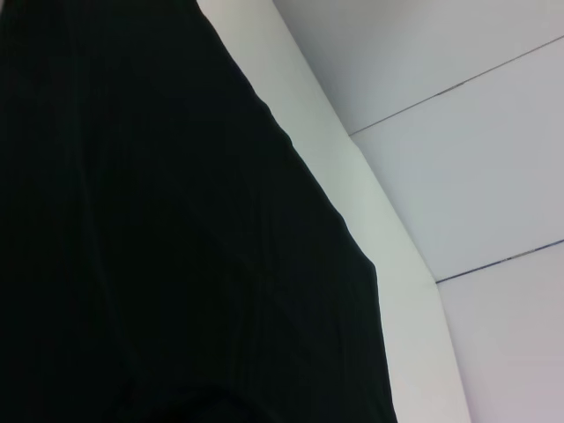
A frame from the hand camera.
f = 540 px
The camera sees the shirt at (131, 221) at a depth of 0.283 metres.
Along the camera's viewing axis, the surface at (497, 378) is 0.901 metres out.
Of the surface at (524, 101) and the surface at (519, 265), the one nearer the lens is the surface at (524, 101).
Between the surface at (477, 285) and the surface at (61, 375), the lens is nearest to the surface at (61, 375).
